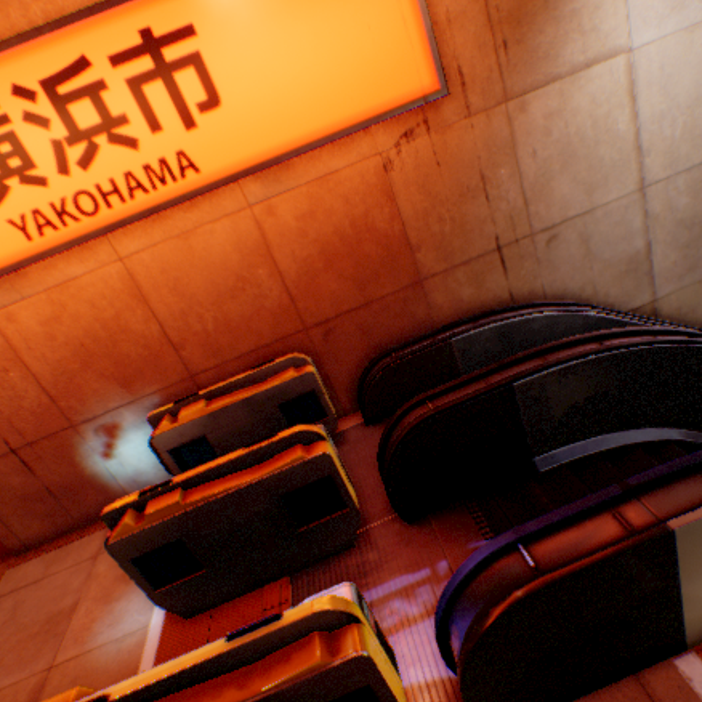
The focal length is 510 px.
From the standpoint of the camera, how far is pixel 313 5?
5.15 metres

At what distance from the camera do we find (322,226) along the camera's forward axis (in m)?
6.00

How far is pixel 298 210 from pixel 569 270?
11.4 ft

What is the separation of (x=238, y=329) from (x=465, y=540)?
12.0ft

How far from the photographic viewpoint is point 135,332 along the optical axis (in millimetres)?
6119

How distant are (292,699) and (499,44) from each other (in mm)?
6152

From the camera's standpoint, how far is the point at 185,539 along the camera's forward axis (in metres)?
4.27

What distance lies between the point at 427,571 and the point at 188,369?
382 cm

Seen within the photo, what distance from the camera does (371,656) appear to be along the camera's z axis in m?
2.40

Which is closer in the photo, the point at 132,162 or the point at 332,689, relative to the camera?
the point at 332,689

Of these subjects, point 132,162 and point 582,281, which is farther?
point 582,281

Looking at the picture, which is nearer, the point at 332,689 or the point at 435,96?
the point at 332,689

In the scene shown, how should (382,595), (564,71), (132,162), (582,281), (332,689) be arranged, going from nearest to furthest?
(332,689) < (382,595) < (132,162) < (564,71) < (582,281)

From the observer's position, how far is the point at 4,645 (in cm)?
528

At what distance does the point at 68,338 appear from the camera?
6051 millimetres

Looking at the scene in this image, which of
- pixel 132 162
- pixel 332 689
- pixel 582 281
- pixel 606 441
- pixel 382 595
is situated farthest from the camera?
pixel 582 281

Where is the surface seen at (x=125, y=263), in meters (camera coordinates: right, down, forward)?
(-2.39, -0.90, 5.87)

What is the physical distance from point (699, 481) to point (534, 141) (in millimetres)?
4584

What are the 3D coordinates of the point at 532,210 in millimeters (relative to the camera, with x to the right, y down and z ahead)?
(2218, -1667, 6240)

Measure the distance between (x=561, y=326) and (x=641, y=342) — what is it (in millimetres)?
2032

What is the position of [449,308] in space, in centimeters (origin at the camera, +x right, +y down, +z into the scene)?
(127, -51, 652)

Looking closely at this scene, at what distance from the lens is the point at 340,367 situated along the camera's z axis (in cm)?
659

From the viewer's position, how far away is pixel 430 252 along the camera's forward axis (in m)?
6.25
